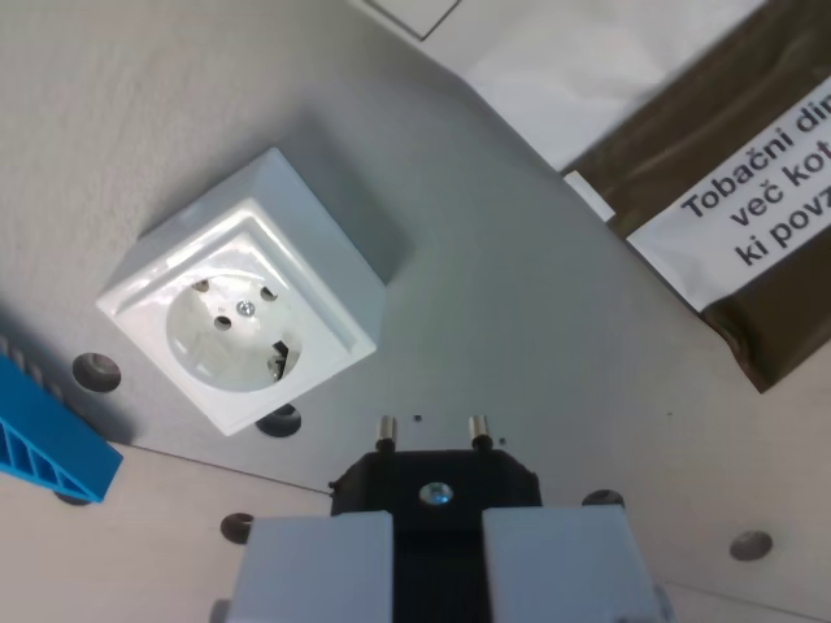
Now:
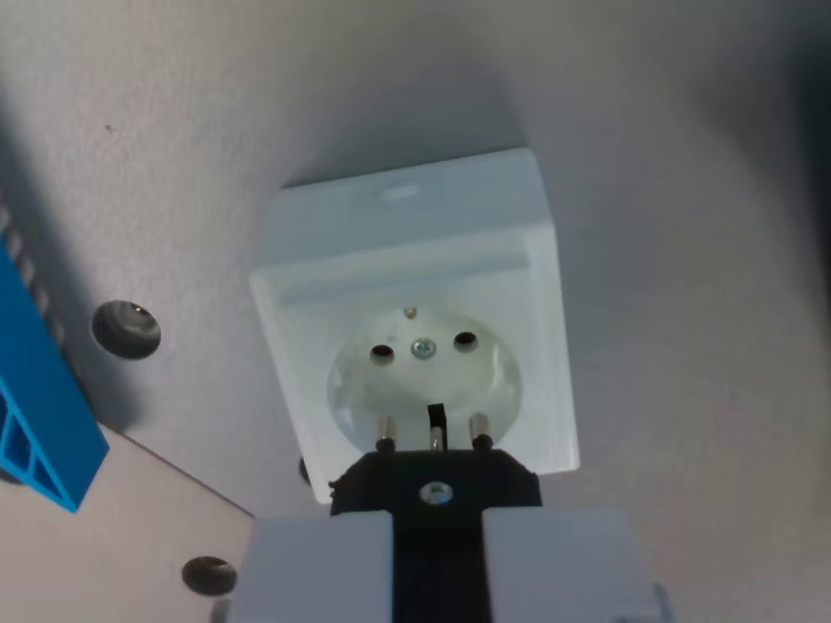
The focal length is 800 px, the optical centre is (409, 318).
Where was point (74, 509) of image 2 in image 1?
[100, 500]
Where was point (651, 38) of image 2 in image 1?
[306, 41]
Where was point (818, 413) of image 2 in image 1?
[595, 242]
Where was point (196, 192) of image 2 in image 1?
[89, 265]
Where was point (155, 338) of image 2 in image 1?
[117, 371]
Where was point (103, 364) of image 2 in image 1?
[94, 401]
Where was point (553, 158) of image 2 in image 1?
[293, 146]
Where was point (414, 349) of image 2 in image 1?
[240, 310]
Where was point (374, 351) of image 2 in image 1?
[218, 321]
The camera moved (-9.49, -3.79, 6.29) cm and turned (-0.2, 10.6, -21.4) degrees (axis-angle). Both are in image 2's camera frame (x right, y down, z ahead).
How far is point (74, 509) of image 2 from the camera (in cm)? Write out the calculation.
In image 1: (100, 500)
Lens distortion: small
With the camera's turn undone = (100, 500) rotated by (0.2, -10.6, 21.4) degrees = (-134, 348)
Shift in x = -134 − 74 = -208 px
Pixels from centre = -134 − 409 = -543 px
Depth = (focal length × move right − pixels from centre × move ahead) ÷ shift = (800 × (-9.49) − (-543) × 6.29) ÷ (-208) = (-7592 − (-3415.47)) ÷ (-208) = -4176.53 ÷ (-208) = 20.1 cm
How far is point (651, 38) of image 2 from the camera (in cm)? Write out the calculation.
In image 1: (306, 41)
Lens distortion: small
With the camera's turn undone = (306, 41) rotated by (0.2, -10.6, 21.4) degrees = (268, -17)
Shift in x = 268 − 651 = -383 px
Pixels from centre = 268 − 409 = -141 px
Depth = (focal length × move right − pixels from centre × move ahead) ÷ shift = (800 × (-9.49) − (-141) × 6.29) ÷ (-383) = (-7592 − (-886.89)) ÷ (-383) = -6705.11 ÷ (-383) = 17.5 cm
